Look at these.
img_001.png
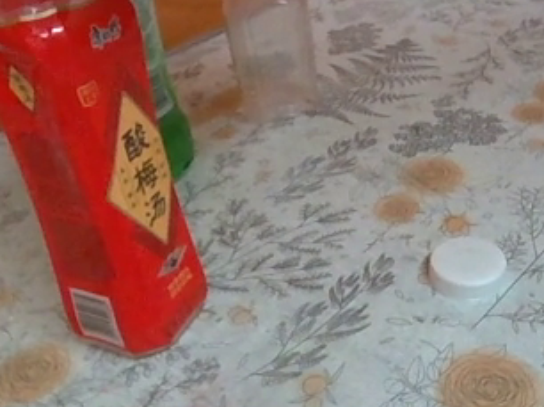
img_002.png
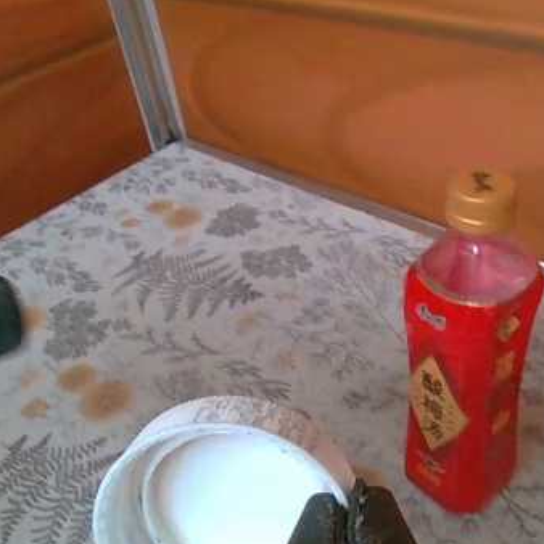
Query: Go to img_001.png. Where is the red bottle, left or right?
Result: Left.
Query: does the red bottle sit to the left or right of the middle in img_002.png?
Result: Right.
